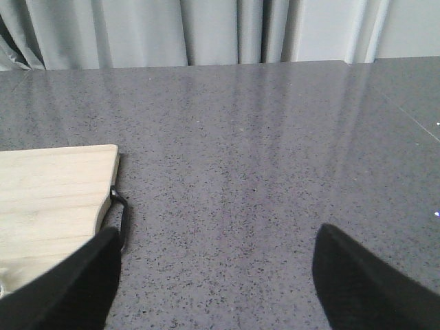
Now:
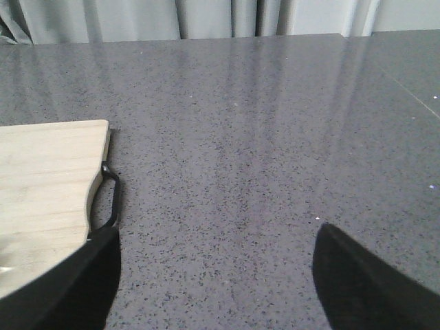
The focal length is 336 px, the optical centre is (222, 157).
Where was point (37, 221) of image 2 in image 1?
[47, 246]
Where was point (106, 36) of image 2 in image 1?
[116, 62]
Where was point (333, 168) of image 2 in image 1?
[338, 194]
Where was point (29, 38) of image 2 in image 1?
[42, 63]
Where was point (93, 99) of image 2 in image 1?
[103, 123]
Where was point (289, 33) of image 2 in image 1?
[293, 60]
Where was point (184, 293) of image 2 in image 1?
[190, 320]
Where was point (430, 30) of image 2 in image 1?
[431, 57]
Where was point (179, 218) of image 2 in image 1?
[185, 243]
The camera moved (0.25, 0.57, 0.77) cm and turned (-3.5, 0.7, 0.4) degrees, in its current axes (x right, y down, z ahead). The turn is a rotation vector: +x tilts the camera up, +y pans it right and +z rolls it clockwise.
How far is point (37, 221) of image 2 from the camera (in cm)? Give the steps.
Match in image 1: (47, 246)
Lens distortion: small
Without the rotation = (47, 246) rotated by (3.5, -0.7, -0.4) degrees = (45, 226)
Shift in x = 45 - 37 = 8 px, too small to triangulate
Depth ≈ 30.9 cm
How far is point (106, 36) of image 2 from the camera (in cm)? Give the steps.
Match in image 1: (116, 62)
Lens distortion: small
Without the rotation = (116, 62) rotated by (3.5, -0.7, -0.4) degrees = (109, 40)
Shift in y = 40 - 36 = 4 px, too small to triangulate
Depth ≈ 71.3 cm
